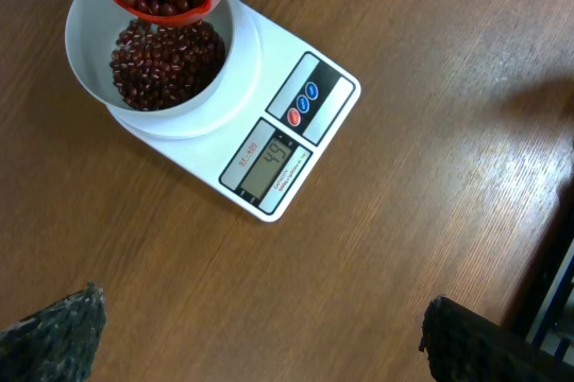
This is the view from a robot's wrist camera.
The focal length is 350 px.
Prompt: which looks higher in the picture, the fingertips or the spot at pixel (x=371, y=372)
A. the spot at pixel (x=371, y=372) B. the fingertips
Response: B

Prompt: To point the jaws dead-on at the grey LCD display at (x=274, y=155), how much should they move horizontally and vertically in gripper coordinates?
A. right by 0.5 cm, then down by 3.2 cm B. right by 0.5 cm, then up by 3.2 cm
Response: A

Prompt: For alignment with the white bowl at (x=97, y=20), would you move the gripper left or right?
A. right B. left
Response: B

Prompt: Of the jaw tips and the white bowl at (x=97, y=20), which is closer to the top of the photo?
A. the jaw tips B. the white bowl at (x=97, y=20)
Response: B

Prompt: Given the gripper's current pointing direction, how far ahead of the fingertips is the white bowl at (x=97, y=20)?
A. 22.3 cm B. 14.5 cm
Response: A

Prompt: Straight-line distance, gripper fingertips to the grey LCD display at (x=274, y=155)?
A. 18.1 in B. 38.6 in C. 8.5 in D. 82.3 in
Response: C

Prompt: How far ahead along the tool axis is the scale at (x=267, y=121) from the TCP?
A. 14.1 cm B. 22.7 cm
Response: B

